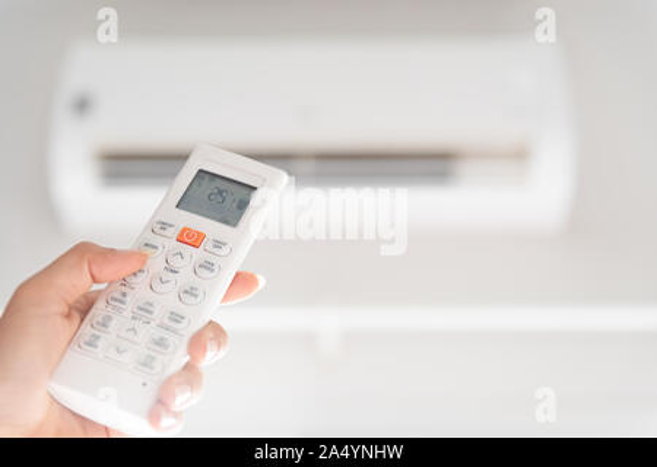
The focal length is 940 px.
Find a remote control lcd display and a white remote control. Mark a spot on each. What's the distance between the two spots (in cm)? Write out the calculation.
Remote control lcd display: at (216, 197), depth ≈ 48.4 cm
White remote control: at (165, 291), depth ≈ 46.0 cm
Gap in the image plane ≈ 5.2 cm
Depth gap = 48.4 - 46.0 = 2.4 cm
Straight-line distance = sqrt(gap in the image plane^2 + depth gap^2) = sqrt(5.2^2 + 2.4^2) = 5.7 cm
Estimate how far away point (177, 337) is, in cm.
44.7
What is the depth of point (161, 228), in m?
0.477
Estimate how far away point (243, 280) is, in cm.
50.7
